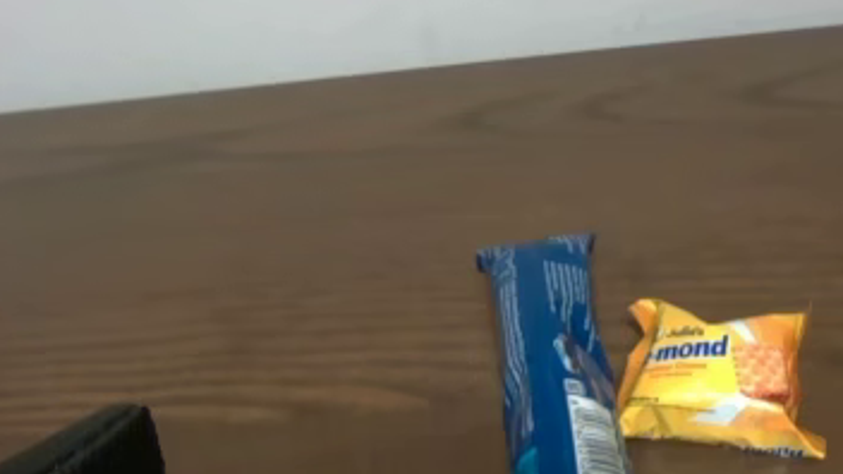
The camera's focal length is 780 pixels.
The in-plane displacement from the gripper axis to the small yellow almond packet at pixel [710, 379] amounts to 72 millimeters right and 116 millimeters down.
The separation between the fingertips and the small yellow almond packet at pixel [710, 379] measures 201 millimeters.
